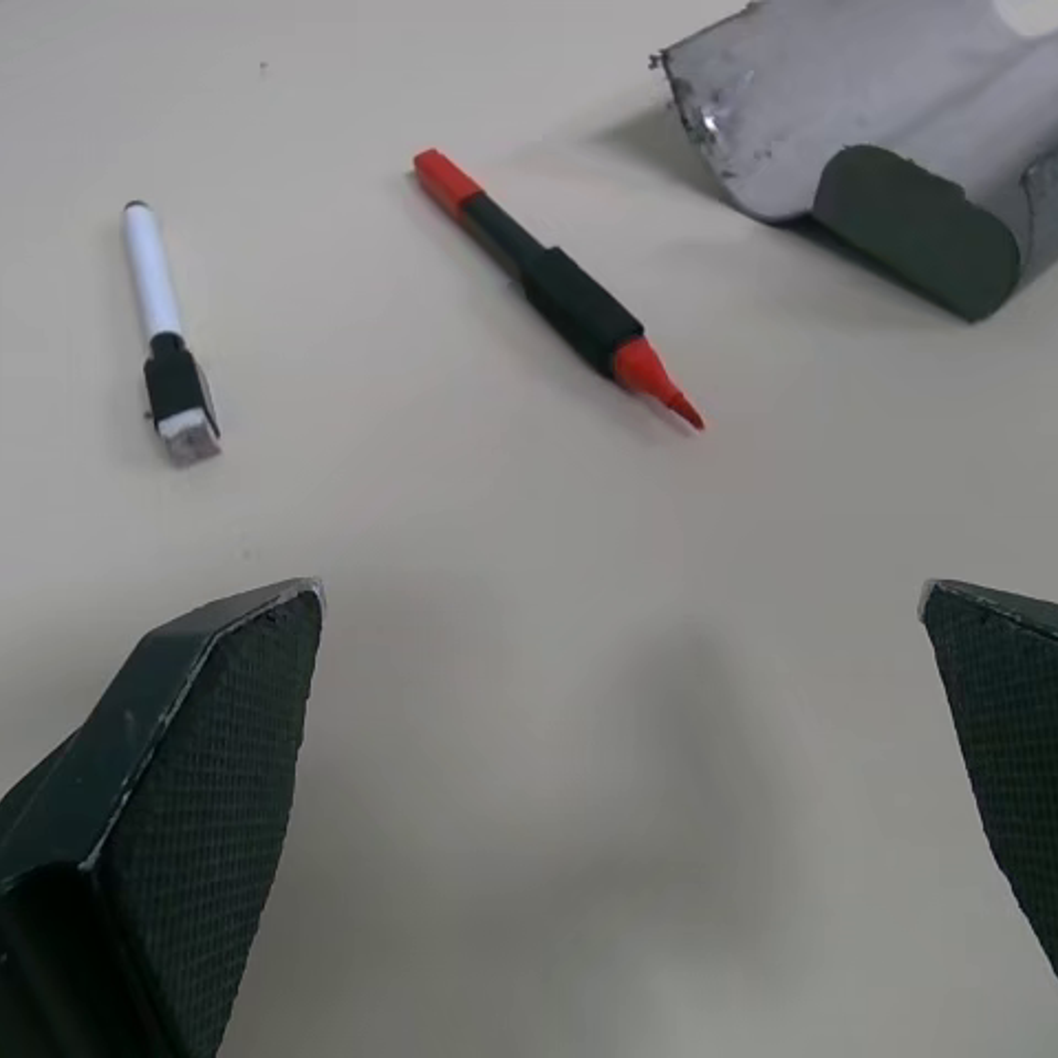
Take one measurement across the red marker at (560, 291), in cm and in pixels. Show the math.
Actual span ~ 1.5 cm
Edges: (541, 313), (581, 269)
Span in the image = sqrt((581 - 541)**2 + (313 - 269)**2) = 59 px
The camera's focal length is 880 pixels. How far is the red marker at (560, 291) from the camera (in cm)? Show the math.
Distance = focal length * actual span / span in the image = 880 * 1.5 / 59 = 22.4 cm
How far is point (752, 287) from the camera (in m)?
0.226
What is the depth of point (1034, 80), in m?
0.288
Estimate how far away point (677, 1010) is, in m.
0.113
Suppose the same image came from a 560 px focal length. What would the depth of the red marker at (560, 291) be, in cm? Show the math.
Distance = focal length * actual span / span in the image = 560 * 1.5 / 59 = 14.2 cm
